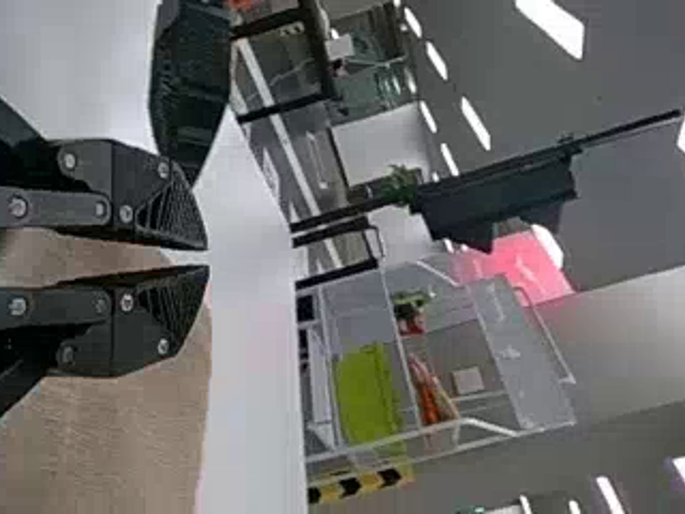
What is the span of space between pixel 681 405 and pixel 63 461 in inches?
98.35

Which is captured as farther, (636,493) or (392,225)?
(392,225)

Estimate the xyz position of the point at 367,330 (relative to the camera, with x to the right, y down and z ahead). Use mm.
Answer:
(118, 351, 2211)

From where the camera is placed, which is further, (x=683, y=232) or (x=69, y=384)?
(x=683, y=232)

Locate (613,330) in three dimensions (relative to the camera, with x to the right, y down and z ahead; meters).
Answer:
(1.359, 0.371, 2.261)

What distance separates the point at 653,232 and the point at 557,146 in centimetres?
157.8

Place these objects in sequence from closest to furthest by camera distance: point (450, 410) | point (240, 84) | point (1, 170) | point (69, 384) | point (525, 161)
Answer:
point (1, 170), point (69, 384), point (450, 410), point (525, 161), point (240, 84)

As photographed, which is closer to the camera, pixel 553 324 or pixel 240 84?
pixel 553 324

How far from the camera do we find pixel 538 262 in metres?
2.81

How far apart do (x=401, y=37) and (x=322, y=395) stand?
6.70 meters

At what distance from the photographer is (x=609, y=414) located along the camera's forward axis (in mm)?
2009

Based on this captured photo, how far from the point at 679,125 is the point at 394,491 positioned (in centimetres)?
261.4

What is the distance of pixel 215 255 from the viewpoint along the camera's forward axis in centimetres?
52.7

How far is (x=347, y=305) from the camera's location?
93.20 inches

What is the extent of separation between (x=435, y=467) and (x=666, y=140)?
7.839 feet

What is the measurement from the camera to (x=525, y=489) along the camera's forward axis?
246.4 cm

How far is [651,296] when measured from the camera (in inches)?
91.57

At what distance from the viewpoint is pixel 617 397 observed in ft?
6.72

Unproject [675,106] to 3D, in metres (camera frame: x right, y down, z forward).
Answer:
(2.047, -0.930, 2.737)

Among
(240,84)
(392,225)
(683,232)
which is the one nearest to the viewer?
(683,232)

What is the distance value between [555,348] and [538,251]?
915 millimetres

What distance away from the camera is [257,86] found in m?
5.27

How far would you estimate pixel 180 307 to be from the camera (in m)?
0.18
